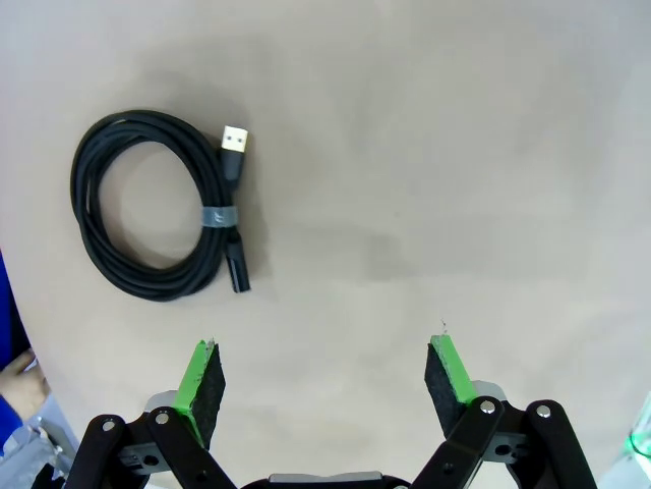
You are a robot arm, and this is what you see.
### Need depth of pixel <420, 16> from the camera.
6.4 inches.

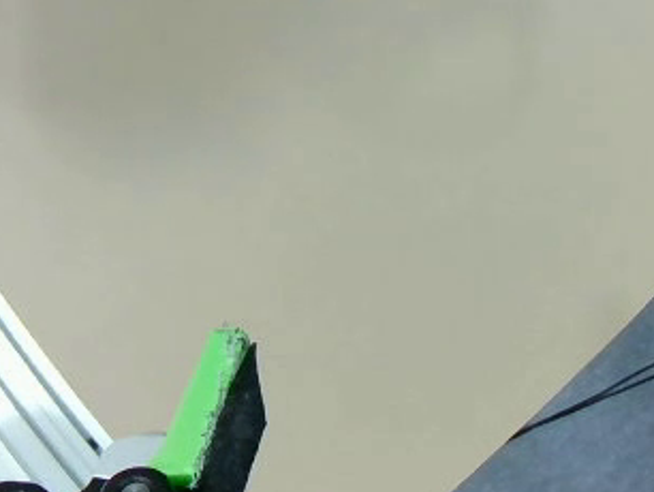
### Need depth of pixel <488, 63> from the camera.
14.9 inches.

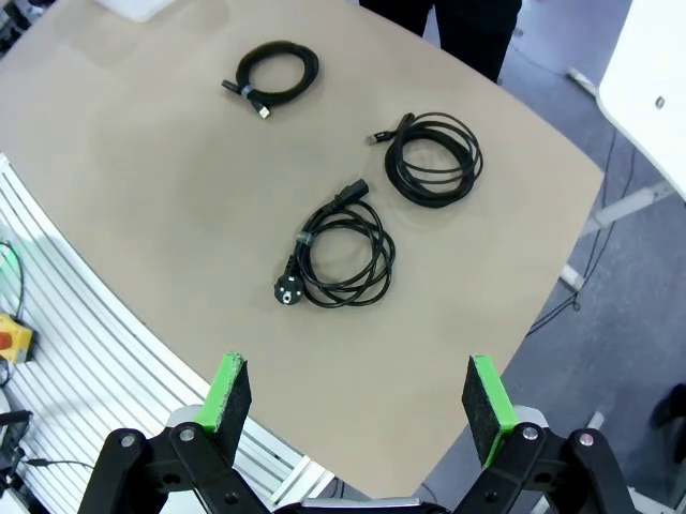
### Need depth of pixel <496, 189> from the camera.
20.2 inches.

